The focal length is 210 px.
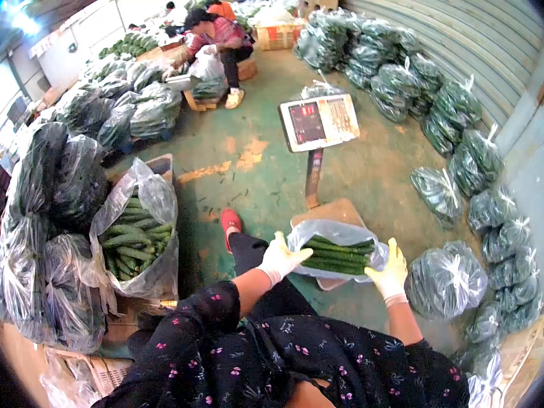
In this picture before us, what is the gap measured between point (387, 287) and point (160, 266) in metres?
0.722

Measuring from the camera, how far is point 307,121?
568mm

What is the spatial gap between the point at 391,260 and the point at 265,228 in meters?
0.598

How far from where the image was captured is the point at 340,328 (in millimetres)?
242

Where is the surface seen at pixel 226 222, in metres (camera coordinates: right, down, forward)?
(-0.211, 0.084, 0.946)

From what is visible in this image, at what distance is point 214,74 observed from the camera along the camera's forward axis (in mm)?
1310

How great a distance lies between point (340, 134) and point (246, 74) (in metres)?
1.383

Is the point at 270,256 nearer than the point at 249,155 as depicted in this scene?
Yes

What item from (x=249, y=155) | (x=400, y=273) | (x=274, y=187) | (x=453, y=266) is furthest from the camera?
(x=249, y=155)

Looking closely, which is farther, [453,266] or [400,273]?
[453,266]

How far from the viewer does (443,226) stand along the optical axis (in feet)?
2.848

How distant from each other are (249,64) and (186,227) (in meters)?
1.511

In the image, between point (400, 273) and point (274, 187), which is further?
point (274, 187)

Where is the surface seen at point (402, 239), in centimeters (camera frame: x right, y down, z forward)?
(64.9, 18.3, 88.0)

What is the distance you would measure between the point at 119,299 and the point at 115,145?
1.107 m

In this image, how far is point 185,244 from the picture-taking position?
97.5 centimetres

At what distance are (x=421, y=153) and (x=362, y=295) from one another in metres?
1.038

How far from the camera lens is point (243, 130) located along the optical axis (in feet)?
4.353

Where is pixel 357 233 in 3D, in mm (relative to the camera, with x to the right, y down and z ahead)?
(284, 98, 647)

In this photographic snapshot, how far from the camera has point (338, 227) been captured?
0.693m

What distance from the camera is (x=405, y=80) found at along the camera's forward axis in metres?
1.005

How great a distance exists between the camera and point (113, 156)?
45.74 inches

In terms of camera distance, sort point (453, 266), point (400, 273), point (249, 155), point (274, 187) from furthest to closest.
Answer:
point (249, 155)
point (274, 187)
point (453, 266)
point (400, 273)
